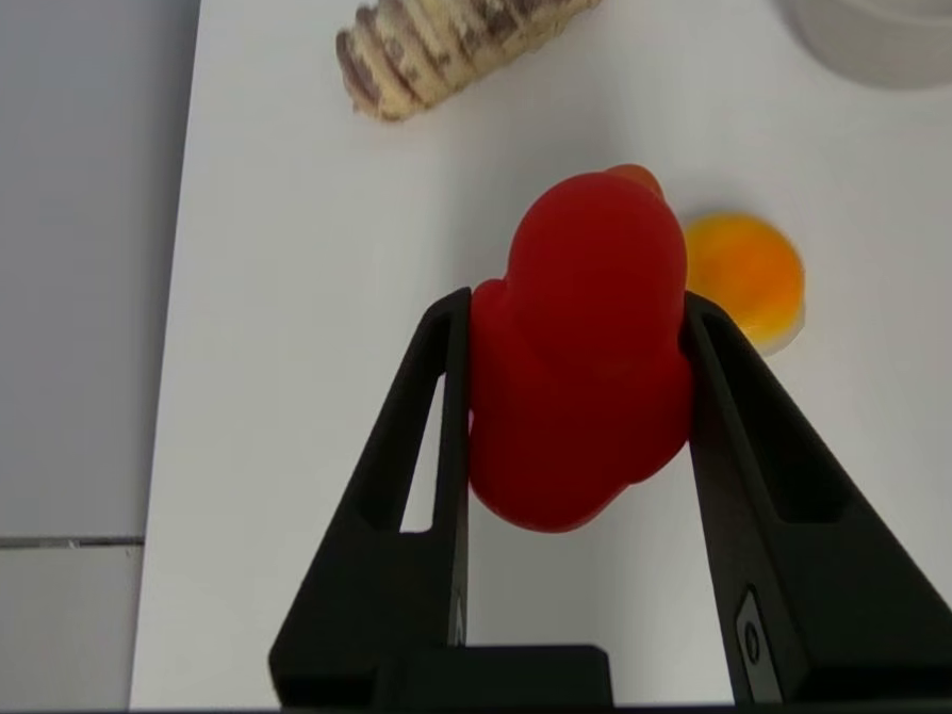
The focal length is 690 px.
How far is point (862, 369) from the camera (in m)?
0.280
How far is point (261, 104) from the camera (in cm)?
41.2
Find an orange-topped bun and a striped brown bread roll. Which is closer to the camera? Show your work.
Orange-topped bun: at (742, 276), depth: about 26.5 cm
Striped brown bread roll: at (474, 26), depth: about 34.0 cm
Compare the depths: 26.5 < 34.0
Answer: orange-topped bun
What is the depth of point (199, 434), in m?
0.358
